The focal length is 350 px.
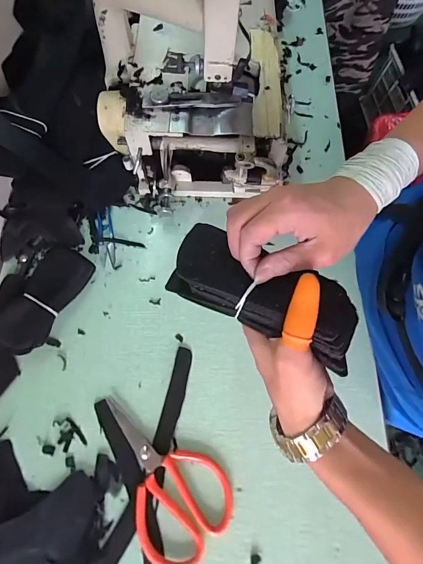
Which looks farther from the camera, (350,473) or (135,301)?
(135,301)

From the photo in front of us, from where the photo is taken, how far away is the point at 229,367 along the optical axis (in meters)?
0.498

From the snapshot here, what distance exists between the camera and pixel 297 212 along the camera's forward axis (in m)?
0.254

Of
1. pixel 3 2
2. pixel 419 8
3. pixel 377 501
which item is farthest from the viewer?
pixel 419 8

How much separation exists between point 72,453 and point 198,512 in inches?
6.42

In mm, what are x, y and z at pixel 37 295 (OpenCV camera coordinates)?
(-237, 10, 484)

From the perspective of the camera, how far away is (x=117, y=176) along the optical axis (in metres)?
0.530

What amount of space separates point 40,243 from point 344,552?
0.541m

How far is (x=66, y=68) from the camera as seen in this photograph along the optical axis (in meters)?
0.453

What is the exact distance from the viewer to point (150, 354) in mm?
500

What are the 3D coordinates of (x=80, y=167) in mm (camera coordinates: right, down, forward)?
(-200, -179, 499)

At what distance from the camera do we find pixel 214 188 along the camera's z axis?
53.9 centimetres

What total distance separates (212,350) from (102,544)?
23.2 centimetres

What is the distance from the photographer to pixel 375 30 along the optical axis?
2.646ft

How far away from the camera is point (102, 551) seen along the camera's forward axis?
44.9 cm

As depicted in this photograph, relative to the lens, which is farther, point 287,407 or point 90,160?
point 90,160

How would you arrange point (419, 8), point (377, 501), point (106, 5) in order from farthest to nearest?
point (419, 8)
point (106, 5)
point (377, 501)

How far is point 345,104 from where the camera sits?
1403mm

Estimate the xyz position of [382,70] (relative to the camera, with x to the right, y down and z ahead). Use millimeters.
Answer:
(659, -816, 1177)

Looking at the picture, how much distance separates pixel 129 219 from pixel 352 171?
0.358 metres

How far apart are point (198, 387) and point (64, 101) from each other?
438 millimetres

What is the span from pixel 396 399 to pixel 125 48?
22.70 inches

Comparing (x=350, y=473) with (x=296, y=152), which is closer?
(x=350, y=473)
